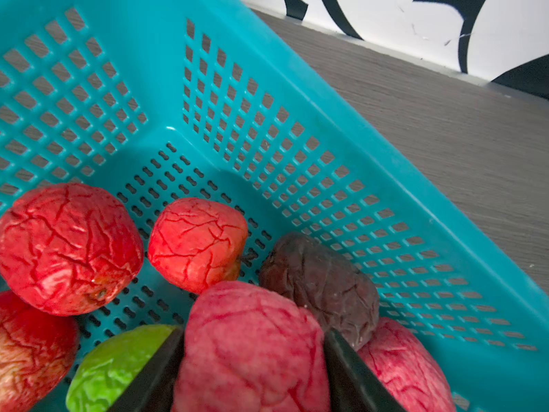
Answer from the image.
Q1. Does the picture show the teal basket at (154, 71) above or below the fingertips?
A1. above

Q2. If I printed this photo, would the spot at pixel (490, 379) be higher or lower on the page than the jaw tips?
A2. lower

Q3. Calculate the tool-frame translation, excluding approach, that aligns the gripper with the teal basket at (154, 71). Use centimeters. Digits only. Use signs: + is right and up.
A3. [-7.0, 9.4]

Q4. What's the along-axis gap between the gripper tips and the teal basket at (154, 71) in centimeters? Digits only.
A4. 10.7

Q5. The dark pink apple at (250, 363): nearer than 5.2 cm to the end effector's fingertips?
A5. yes

